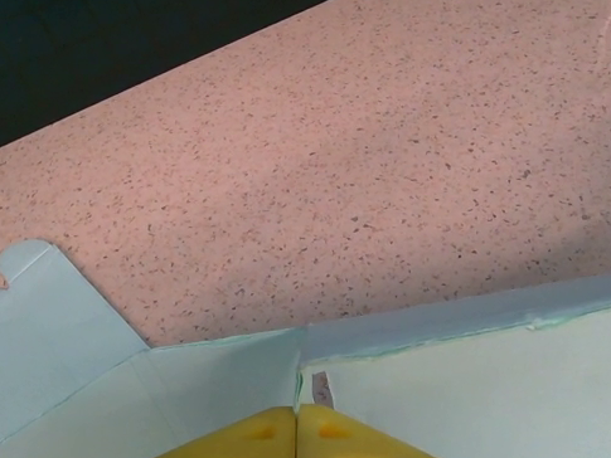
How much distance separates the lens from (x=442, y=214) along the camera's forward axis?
0.976ft

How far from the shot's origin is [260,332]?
267mm

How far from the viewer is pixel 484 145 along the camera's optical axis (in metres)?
0.33

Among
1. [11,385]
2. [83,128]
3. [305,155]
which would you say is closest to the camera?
[11,385]

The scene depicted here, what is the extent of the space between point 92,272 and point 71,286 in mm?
16

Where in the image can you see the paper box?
(491,381)

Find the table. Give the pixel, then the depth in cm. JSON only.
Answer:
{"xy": [391, 155], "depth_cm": 33.7}

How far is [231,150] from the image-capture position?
368 millimetres

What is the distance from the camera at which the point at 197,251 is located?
1.021 ft

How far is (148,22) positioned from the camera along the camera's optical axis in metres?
0.42

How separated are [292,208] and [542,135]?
6.65 inches

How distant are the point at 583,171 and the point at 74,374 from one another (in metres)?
0.32

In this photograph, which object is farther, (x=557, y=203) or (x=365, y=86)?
(x=365, y=86)

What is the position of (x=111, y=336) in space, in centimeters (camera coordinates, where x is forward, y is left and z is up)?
(27.7, 11.2, -6.2)

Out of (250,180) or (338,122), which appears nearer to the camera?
(250,180)

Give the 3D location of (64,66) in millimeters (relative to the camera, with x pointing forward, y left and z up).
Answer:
(412, 203, 138)

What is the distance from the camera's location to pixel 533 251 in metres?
0.27

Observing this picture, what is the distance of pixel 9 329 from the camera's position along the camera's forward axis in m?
0.29

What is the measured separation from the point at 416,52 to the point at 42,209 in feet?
1.05
